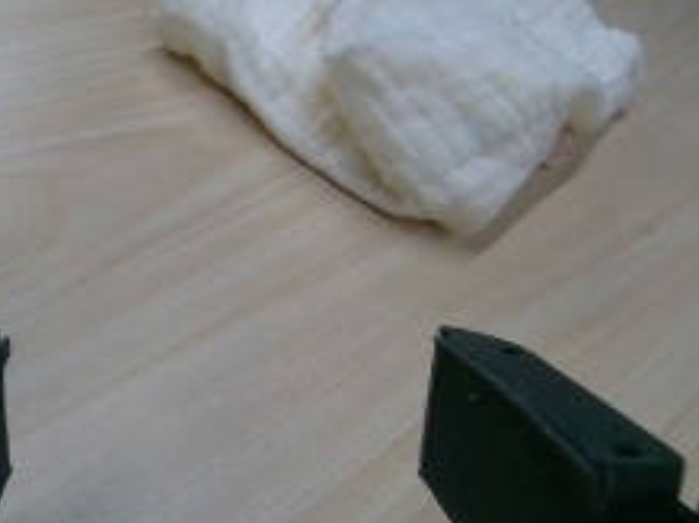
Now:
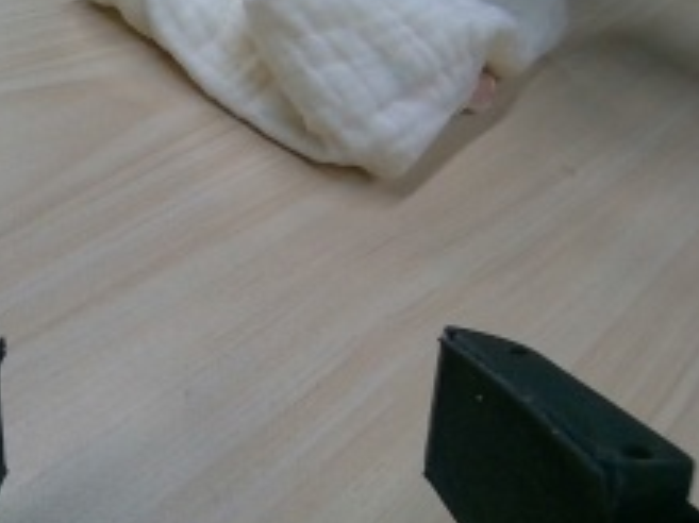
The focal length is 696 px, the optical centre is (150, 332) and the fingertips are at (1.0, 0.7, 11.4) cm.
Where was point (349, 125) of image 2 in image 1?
[427, 181]
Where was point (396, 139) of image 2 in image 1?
[474, 195]
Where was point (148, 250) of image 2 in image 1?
[225, 300]
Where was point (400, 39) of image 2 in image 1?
[482, 97]
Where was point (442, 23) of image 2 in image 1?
[524, 82]
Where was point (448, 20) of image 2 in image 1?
[531, 79]
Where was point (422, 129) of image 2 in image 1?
[501, 186]
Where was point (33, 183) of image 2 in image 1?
[114, 230]
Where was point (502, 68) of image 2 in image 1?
[580, 125]
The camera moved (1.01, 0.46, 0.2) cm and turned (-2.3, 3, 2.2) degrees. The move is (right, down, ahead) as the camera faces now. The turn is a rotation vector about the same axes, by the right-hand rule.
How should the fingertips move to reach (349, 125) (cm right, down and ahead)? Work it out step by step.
In image 1: (427, 181)
Lens distortion: small
Corrected for the turn = (427, 181) rotated by (2.3, -3, -2.2) degrees = (382, 145)
Parallax in x = 382 - 349 = 33 px
Pixels from centre = 382 - 150 = 232 px
Depth = (focal length * move right - pixels from centre * move ahead) / parallax = (696 * 1.01 - 232 * 0.2) / 33 = (702.96 - 46.4) / 33 = 656.56 / 33 = 19.9 cm
Right of the camera = (x - centre x) * depth / focal length = (349 - 150) * 19.9 / 696 = 5.7 cm
Down from the camera = (y - centre y) * depth / focal length = (125 - 332) * 19.9 / 696 = -5.9 cm
Offset = (right, down, depth) - fingertips = (5.7, -5.9, 19.9) - (1.0, 0.7, 11.4) = (4.7, -6.6, 8.5) cm
Would closing now pinch that exact spot? no
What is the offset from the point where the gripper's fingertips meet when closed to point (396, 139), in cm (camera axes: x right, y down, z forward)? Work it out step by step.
In image 1: (474, 195)
Lens distortion: small
Corrected for the turn = (474, 195) rotated by (2.3, -3, -2.2) degrees = (427, 158)
Parallax in x = 427 - 396 = 31 px
Pixels from centre = 427 - 150 = 277 px
Depth = (focal length * move right - pixels from centre * move ahead) / parallax = (696 * 1.01 - 277 * 0.2) / 31 = (702.96 - 55.4) / 31 = 647.56 / 31 = 20.9 cm
Right of the camera = (x - centre x) * depth / focal length = (396 - 150) * 20.9 / 696 = 7.4 cm
Down from the camera = (y - centre y) * depth / focal length = (139 - 332) * 20.9 / 696 = -5.8 cm
Offset = (right, down, depth) - fingertips = (7.4, -5.8, 20.9) - (1.0, 0.7, 11.4) = (6.4, -6.5, 9.5) cm
Would closing now pinch that exact spot? no
